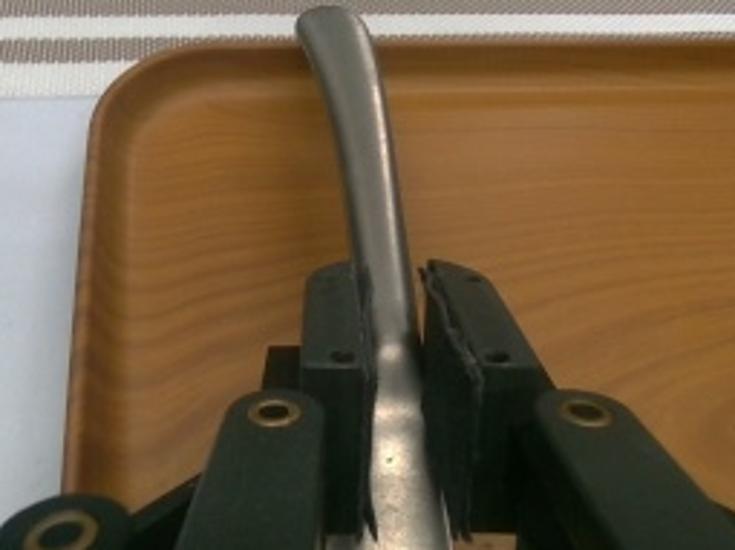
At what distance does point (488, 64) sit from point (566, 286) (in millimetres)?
79

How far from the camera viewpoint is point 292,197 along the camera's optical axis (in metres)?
0.16

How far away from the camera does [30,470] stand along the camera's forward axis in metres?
0.12

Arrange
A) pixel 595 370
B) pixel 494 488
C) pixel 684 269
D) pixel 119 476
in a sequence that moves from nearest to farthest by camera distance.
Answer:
pixel 494 488
pixel 119 476
pixel 595 370
pixel 684 269

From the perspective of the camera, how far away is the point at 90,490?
0.352ft

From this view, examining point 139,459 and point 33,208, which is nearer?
point 139,459

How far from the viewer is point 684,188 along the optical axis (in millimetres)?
185

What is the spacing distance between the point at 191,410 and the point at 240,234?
1.79 inches

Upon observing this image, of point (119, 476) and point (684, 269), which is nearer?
point (119, 476)

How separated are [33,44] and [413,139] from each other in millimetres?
116

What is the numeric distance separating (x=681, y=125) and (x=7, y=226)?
0.644 feet

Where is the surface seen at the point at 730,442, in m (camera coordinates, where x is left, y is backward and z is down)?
(-0.079, -0.140, 0.036)

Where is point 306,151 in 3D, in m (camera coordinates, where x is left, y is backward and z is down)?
(0.017, -0.169, -0.034)

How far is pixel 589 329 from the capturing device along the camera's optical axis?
0.496 ft

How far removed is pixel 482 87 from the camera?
0.20 metres

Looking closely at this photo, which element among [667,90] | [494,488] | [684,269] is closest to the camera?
[494,488]

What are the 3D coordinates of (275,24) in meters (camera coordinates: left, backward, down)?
(0.030, -0.202, -0.082)

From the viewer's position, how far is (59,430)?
0.12 meters

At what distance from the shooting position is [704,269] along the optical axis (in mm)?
168

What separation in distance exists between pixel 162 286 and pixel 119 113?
5.1 cm

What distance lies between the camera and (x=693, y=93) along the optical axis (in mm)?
212

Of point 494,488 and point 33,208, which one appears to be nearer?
point 494,488
